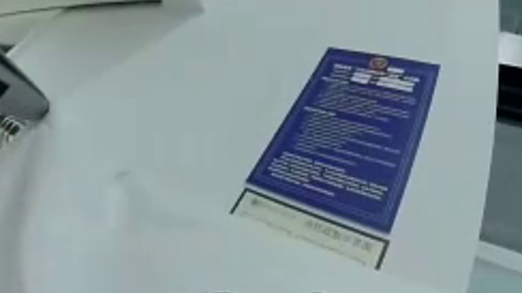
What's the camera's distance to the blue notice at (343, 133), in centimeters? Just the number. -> 67.5
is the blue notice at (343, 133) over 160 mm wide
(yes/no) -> yes
